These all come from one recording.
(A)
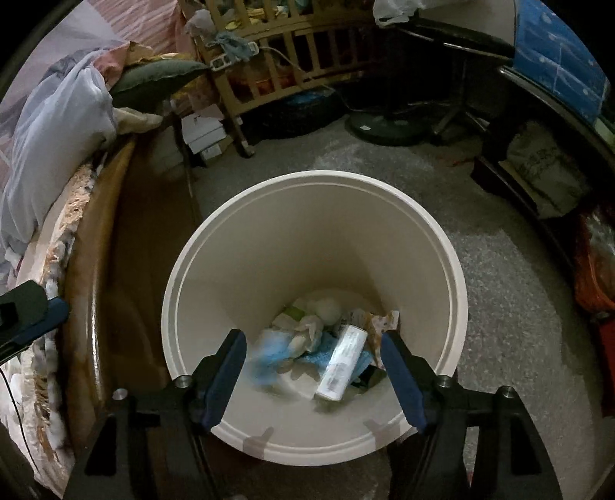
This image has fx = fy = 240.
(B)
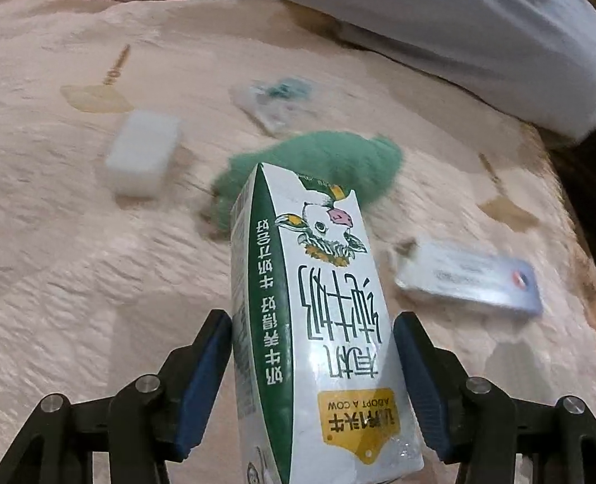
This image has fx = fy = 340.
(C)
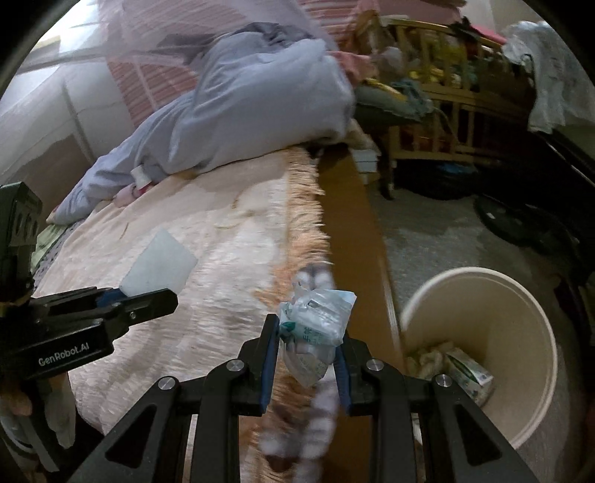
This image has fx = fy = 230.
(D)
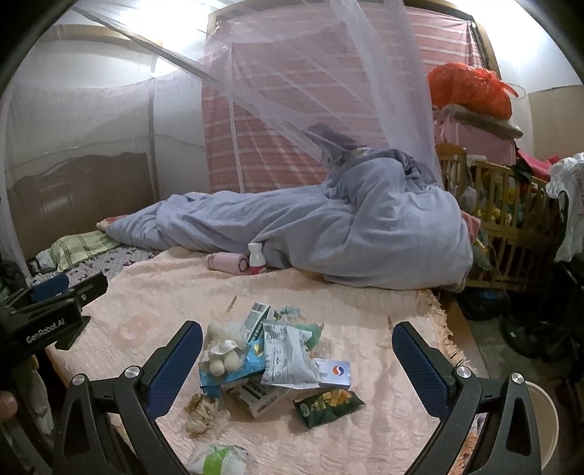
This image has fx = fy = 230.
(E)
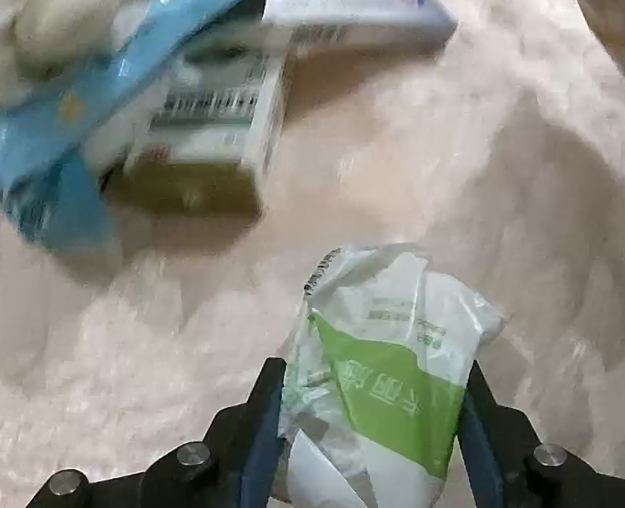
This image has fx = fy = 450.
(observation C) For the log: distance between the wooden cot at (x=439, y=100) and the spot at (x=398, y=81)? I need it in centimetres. 18.5
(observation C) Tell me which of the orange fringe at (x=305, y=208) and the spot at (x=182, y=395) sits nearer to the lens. spot at (x=182, y=395)
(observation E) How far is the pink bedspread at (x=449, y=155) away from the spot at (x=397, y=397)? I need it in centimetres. 12.1
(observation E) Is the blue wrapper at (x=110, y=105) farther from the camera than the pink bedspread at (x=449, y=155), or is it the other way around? pink bedspread
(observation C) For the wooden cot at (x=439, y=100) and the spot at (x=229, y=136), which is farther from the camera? wooden cot at (x=439, y=100)
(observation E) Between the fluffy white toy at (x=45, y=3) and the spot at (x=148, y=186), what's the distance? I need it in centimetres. 8.8
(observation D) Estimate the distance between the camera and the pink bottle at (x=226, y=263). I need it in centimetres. 67.8
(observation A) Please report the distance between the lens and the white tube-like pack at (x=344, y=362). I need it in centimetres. 29.6
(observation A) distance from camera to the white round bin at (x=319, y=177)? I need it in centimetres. 23.8
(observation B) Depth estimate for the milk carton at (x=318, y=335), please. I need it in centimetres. 9.5
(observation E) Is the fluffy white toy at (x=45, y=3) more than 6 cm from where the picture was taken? yes
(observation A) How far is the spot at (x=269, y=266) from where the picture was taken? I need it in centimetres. 31.7
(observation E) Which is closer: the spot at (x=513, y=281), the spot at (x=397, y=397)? spot at (x=397, y=397)
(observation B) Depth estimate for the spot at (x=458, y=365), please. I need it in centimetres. 8.3
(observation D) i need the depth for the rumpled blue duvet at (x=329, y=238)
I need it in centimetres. 52.1
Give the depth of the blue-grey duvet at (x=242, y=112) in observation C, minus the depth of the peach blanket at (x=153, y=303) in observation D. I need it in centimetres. -25.1
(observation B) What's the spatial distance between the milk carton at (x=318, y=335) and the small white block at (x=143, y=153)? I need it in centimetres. 15.9
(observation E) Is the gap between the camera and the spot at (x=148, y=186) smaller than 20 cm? yes
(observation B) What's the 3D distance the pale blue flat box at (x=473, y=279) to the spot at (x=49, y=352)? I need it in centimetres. 25.9
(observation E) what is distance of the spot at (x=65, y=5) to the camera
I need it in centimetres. 9.3
